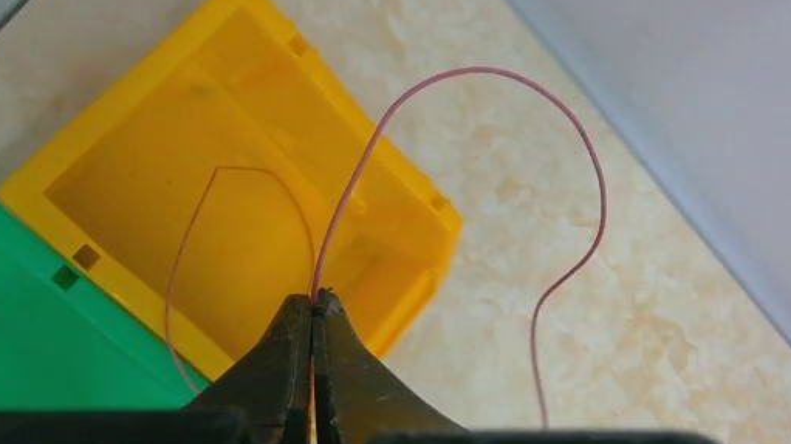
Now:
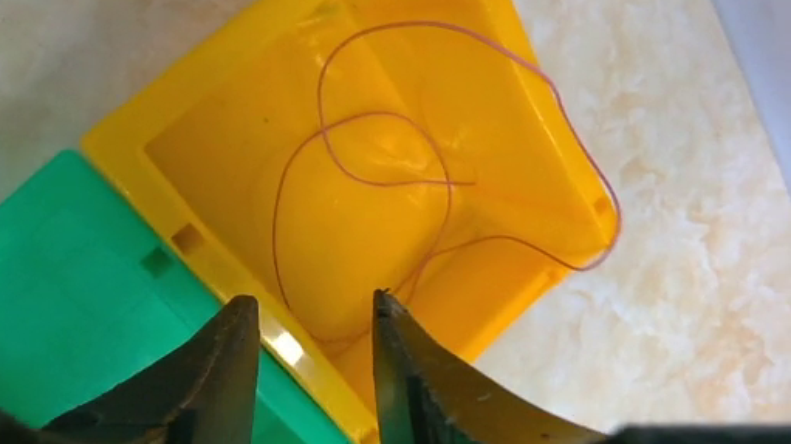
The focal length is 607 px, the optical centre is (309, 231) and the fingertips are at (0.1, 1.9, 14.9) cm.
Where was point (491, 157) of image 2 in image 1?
[352, 181]
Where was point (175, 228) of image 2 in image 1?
[75, 248]
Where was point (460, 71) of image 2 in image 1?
[305, 116]
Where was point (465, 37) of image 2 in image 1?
[297, 89]
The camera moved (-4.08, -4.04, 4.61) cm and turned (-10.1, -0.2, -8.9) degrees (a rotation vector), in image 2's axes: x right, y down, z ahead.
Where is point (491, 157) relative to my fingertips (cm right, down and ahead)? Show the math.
Match in image 1: (352, 181)
Lens distortion: small
Without the rotation = (352, 181) rotated by (10.1, 0.2, 8.9) degrees = (371, 79)
Disparity in x = 371 − 491 = -120 px
Pixels from centre = 371 − 309 = 62 px
Depth = (focal length × move right − pixels from centre × move ahead) ÷ disparity = (607 × (-4.08) − 62 × 4.61) ÷ (-120) = (-2476.56 − 285.82) ÷ (-120) = -2762.38 ÷ (-120) = 23.0 cm
Right of the camera = (x − centre x) × depth ÷ focal length = (491 − 309) × 23.0 ÷ 607 = 6.9 cm
Down from the camera = (y − centre y) × depth ÷ focal length = (157 − 231) × 23.0 ÷ 607 = -2.8 cm
Offset = (right, down, depth) − fingertips = (6.9, -2.8, 23.0) − (0.1, 1.9, 14.9) = (6.8, -4.7, 8.1) cm
Is that point where the fingertips would close? no
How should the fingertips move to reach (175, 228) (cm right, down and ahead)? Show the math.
Match in image 1: (75, 248)
Lens distortion: small
Without the rotation = (75, 248) rotated by (10.1, 0.2, 8.9) degrees = (82, 104)
Disparity in y = 104 − 228 = -124 px
Pixels from centre = 104 − 231 = -127 px
Depth = (focal length × move down − pixels from centre × move ahead) ÷ disparity = (607 × (-4.04) − (-127) × 4.61) ÷ (-124) = (-2452.28 − (-585.47)) ÷ (-124) = -1866.81 ÷ (-124) = 15.1 cm
Right of the camera = (x − centre x) × depth ÷ focal length = (175 − 309) × 15.1 ÷ 607 = -3.3 cm
Down from the camera = (y − centre y) × depth ÷ focal length = (228 − 231) × 15.1 ÷ 607 = -0.1 cm
Offset = (right, down, depth) − fingertips = (-3.3, -0.1, 15.1) − (0.1, 1.9, 14.9) = (-3.4, -2.0, 0.2) cm
Is that point where the fingertips would close? no
